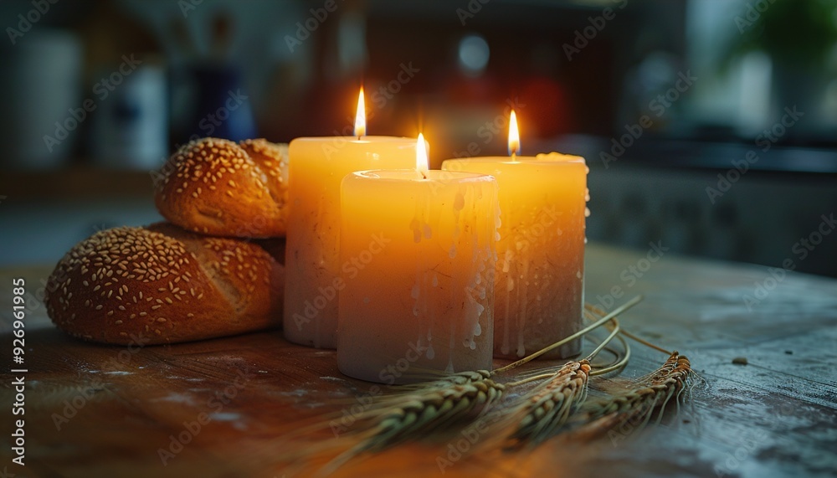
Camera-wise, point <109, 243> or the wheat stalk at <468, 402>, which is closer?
The wheat stalk at <468, 402>
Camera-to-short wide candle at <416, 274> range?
Around 608 millimeters
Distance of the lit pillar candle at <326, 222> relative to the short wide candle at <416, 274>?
Around 92 millimeters
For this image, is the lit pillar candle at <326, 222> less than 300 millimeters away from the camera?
No
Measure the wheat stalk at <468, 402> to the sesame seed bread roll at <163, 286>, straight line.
Around 211 millimeters
